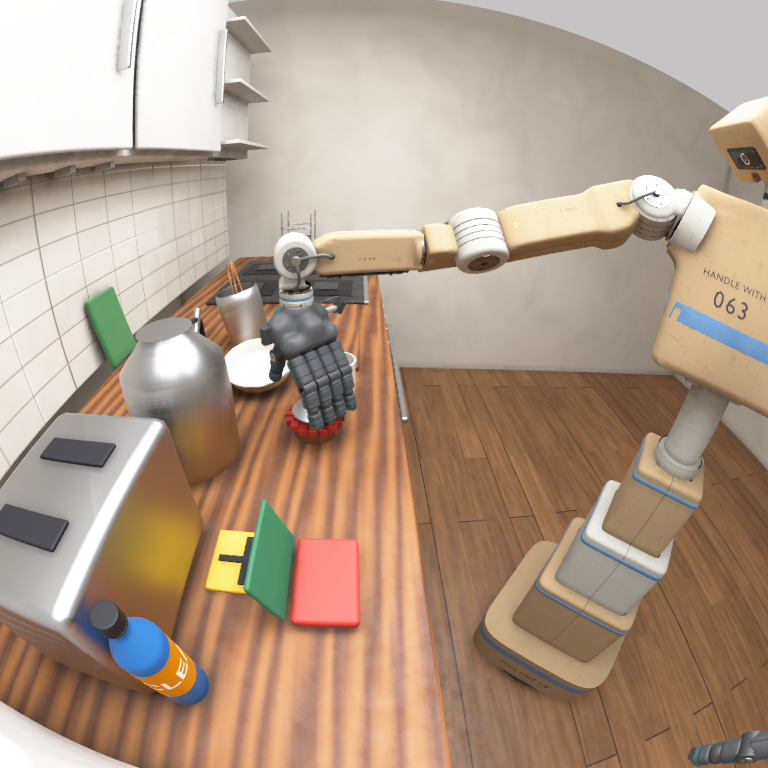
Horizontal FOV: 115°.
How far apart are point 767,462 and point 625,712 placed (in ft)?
8.096

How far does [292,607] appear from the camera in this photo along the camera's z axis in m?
0.425

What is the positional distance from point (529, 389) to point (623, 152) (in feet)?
6.483

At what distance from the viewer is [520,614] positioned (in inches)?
39.96

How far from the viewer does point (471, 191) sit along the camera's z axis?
7.366 feet

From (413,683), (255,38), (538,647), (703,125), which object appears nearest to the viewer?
(413,683)

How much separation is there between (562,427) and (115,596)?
2522mm

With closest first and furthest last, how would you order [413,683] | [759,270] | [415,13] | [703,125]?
[413,683], [759,270], [415,13], [703,125]

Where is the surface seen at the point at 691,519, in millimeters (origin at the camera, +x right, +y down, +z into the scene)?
(1759, 775, 1597)

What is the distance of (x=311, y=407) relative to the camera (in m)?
0.648

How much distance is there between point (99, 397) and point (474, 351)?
253.3 cm

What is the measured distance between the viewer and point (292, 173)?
2124 mm

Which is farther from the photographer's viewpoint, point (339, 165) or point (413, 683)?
point (339, 165)

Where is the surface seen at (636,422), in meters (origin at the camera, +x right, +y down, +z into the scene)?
(1.875, 0.286, 2.408)

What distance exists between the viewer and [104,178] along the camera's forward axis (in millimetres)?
811

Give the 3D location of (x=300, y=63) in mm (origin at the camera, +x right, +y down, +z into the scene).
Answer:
(-513, -1970, 1735)

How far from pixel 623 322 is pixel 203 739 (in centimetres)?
350.9

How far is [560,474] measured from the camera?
6.418ft

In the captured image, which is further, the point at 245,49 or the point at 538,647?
the point at 245,49

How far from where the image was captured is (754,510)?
1.571 metres

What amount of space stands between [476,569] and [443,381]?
5.039ft

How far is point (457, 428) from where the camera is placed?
90.20 inches
